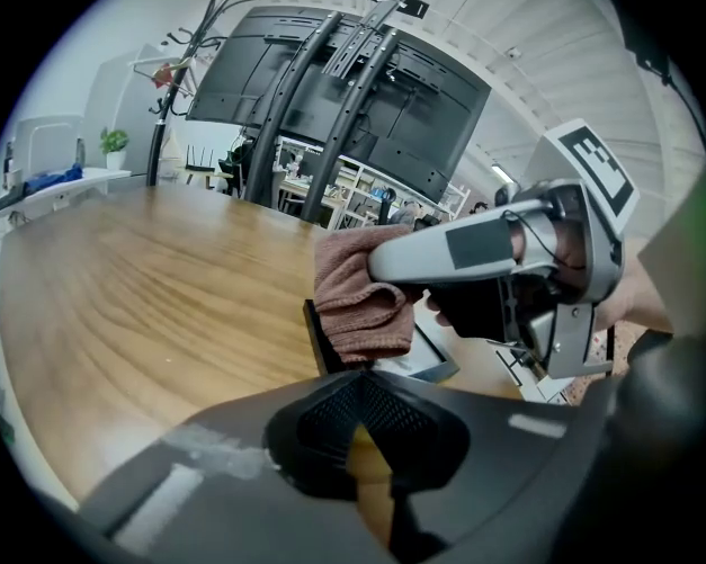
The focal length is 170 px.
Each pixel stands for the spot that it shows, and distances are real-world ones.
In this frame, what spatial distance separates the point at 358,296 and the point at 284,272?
0.148m

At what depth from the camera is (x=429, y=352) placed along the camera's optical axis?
6.73 inches

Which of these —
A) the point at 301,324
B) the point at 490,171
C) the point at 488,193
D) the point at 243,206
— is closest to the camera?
the point at 301,324

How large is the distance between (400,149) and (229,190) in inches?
96.35

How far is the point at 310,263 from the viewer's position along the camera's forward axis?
0.261 meters

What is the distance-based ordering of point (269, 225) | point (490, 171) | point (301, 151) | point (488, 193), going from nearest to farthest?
point (269, 225) → point (301, 151) → point (490, 171) → point (488, 193)

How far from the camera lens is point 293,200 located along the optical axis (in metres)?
1.304

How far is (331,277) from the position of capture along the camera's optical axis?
0.365 feet

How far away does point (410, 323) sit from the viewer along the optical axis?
0.307ft

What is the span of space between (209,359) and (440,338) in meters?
0.263

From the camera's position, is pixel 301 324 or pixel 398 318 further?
pixel 301 324

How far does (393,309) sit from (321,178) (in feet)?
1.644

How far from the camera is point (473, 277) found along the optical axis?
0.071 m

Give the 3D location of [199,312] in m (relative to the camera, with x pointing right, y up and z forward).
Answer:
(-0.125, -0.024, 0.110)

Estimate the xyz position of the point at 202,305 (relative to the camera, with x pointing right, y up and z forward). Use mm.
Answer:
(-128, -20, 116)

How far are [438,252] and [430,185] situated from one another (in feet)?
2.115

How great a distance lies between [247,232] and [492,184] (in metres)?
4.423

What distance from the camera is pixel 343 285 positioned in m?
0.106

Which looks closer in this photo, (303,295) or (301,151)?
(303,295)

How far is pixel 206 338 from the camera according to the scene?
0.097 metres

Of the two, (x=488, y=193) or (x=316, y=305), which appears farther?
(x=488, y=193)

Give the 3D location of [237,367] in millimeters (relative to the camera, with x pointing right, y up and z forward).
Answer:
(-76, -56, 92)

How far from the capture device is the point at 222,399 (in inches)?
2.80
